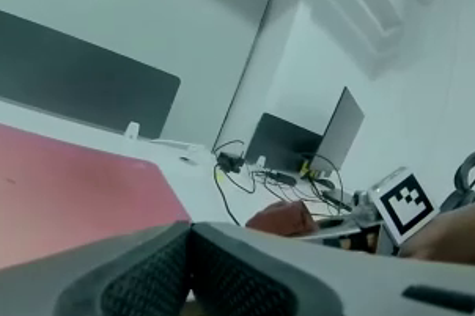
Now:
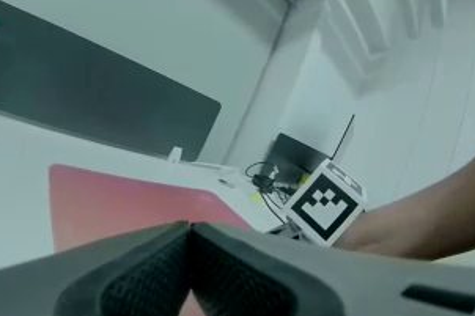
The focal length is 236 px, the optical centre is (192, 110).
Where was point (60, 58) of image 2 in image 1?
[13, 40]
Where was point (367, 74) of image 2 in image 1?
[380, 51]
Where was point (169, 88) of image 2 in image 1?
[116, 62]
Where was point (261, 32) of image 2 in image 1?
[247, 11]
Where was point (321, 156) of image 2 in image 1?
[325, 141]
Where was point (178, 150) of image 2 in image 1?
[135, 125]
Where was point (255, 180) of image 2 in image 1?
[221, 158]
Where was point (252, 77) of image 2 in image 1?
[237, 58]
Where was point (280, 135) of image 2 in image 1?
[265, 115]
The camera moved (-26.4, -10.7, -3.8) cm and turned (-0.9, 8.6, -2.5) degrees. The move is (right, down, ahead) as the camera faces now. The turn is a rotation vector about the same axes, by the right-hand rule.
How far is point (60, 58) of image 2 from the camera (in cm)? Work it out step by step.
Same point in image 1: (13, 40)
Lens distortion: too large to triangulate
Depth: about 52.0 cm
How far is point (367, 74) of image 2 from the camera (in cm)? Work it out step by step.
Same point in image 1: (380, 51)
Lens distortion: too large to triangulate
Depth: about 177.6 cm
